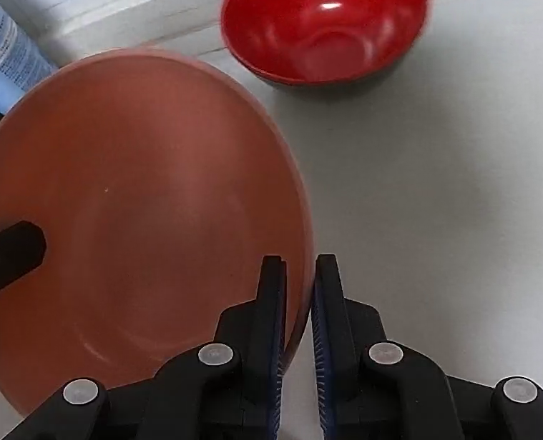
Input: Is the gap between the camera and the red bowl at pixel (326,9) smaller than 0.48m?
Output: yes
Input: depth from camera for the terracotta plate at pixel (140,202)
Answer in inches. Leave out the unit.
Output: 6.4
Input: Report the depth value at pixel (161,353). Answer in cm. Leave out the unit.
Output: 16.0
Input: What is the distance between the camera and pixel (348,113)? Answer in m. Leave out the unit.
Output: 0.270
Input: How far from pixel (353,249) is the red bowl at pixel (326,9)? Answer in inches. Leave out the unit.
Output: 6.3
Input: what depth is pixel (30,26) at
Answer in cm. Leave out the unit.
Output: 30.1
